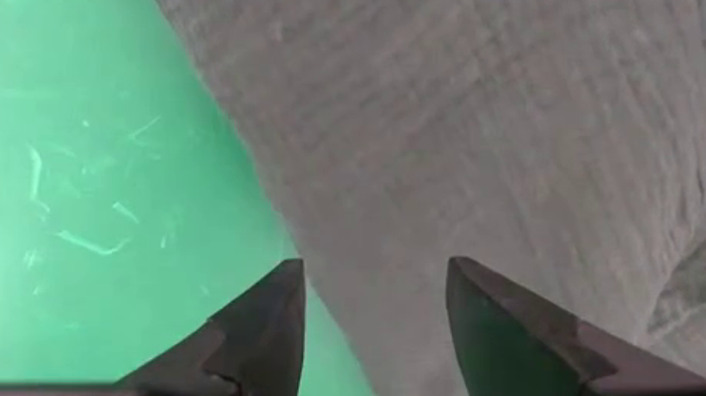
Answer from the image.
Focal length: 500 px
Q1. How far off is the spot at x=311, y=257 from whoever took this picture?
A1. 161 millimetres

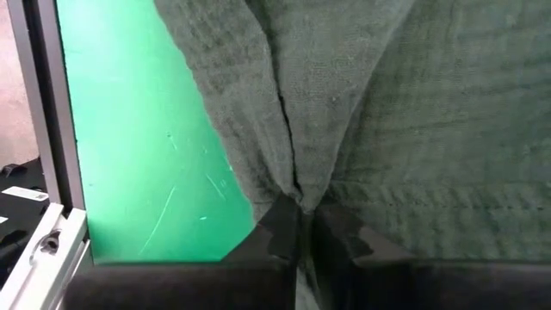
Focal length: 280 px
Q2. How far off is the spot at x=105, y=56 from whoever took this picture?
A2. 101 millimetres

